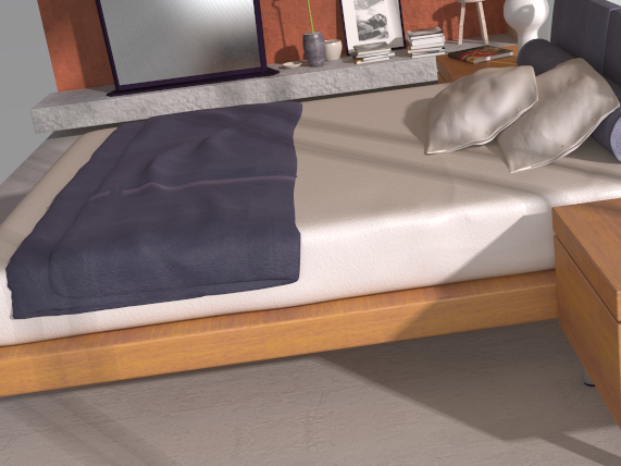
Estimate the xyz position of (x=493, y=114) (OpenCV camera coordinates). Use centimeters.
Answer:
(67, -43, 349)

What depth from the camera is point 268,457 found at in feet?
9.31

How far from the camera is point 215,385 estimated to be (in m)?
3.29

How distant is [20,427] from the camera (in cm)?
323

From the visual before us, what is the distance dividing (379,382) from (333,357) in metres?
0.26

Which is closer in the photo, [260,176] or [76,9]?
[260,176]

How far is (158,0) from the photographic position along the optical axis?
6.83 meters

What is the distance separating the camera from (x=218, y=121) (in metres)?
4.30

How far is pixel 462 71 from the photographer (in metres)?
4.81

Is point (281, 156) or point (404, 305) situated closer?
point (404, 305)

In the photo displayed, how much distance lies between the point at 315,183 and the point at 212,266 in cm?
59

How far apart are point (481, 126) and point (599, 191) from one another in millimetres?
702

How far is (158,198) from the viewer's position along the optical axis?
3319 millimetres

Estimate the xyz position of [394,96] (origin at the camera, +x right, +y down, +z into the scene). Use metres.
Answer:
(0.39, -0.64, 4.46)

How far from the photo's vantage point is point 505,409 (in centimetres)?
288

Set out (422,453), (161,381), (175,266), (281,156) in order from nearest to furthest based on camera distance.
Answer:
(422,453), (175,266), (161,381), (281,156)

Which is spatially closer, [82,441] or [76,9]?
[82,441]

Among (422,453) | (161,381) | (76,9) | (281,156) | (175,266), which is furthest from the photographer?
(76,9)

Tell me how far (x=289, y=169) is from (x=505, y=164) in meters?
0.79

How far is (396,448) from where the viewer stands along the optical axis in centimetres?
278

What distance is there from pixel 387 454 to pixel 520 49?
2.32 m

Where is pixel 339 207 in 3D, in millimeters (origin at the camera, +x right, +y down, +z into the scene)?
(94, -82, 3075)

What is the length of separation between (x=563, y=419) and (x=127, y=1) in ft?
16.5
